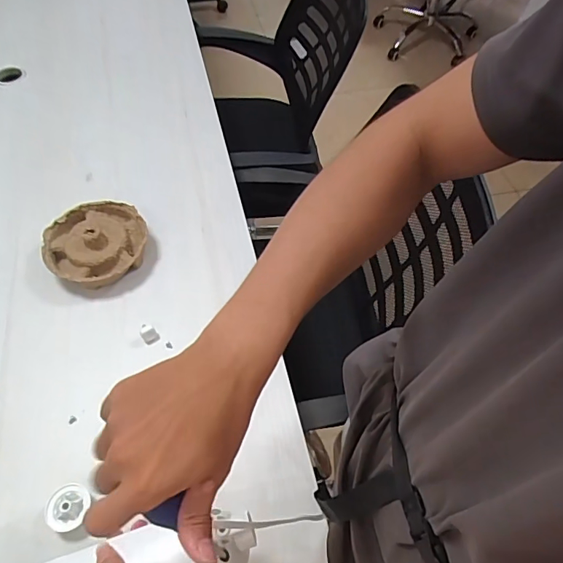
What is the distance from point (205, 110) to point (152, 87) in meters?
0.147

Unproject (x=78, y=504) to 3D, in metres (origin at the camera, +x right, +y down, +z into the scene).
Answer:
(-0.244, 0.268, 0.546)

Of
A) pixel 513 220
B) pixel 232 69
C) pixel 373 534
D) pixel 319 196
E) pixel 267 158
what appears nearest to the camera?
pixel 513 220

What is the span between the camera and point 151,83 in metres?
1.017

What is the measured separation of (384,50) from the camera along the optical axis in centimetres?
213.7

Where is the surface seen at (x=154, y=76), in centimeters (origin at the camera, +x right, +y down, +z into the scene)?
(-28.5, -46.0, 102.6)

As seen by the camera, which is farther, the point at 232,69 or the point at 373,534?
the point at 232,69

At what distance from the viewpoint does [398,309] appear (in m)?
0.803

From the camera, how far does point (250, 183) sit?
0.978 m

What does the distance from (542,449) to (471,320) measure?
9.7 cm

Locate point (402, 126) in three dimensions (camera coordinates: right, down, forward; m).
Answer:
(0.093, -0.119, 0.348)

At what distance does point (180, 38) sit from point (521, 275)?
998mm

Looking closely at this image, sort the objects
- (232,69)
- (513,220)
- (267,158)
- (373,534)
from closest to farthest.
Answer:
(513,220)
(373,534)
(267,158)
(232,69)

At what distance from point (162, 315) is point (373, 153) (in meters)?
0.462

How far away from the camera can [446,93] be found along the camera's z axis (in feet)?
1.088

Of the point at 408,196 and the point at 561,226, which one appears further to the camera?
the point at 408,196

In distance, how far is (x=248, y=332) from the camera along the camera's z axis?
302 mm

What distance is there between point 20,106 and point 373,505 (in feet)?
3.353

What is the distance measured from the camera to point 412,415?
0.381 meters

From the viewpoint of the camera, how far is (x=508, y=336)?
11.10 inches

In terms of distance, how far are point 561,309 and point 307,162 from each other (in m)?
0.833

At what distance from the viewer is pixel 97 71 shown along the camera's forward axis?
103.3cm

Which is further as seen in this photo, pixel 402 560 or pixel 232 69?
pixel 232 69
